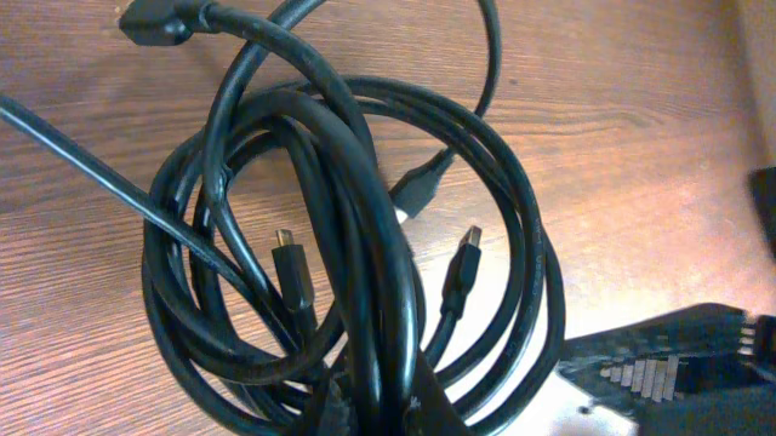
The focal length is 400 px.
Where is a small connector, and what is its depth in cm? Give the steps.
Location: (414, 191)
Edge pixels: (409, 171), (435, 195)
Apparent span = √((435 − 409)² + (195 − 171)²) = 35 px
Real span ≈ 2.1 cm
Distance from the camera = focal length × real span ÷ apparent span = 400 × 2.1 ÷ 35 = 24.0 cm
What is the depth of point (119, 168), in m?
0.169
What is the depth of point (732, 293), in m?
0.521
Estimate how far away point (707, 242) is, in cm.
49.1
